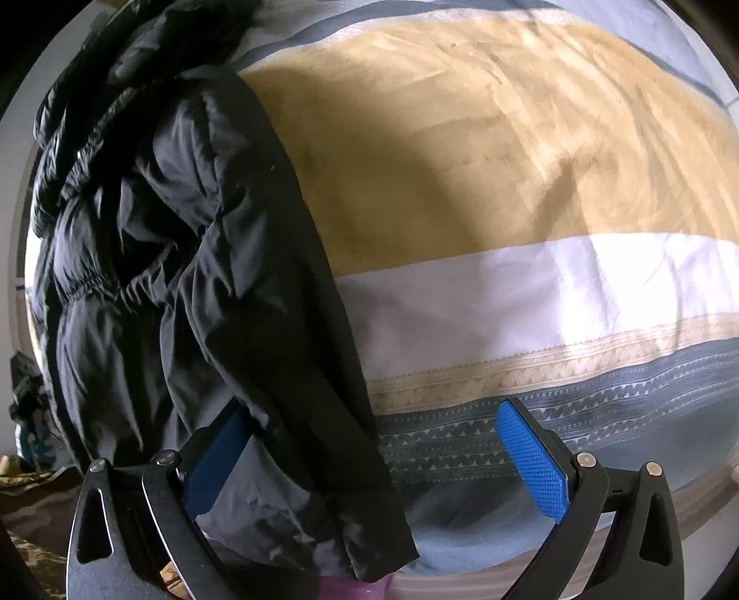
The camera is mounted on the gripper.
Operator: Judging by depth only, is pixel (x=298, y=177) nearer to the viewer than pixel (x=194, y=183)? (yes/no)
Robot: No.
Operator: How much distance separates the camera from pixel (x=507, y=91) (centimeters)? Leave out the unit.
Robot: 16.5
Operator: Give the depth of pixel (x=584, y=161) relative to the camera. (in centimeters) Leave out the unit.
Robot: 15.9
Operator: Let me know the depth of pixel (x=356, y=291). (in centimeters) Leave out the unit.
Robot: 21.0
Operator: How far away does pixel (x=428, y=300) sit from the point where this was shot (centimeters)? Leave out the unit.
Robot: 20.0
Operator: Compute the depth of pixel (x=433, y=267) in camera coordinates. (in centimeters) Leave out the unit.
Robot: 19.7
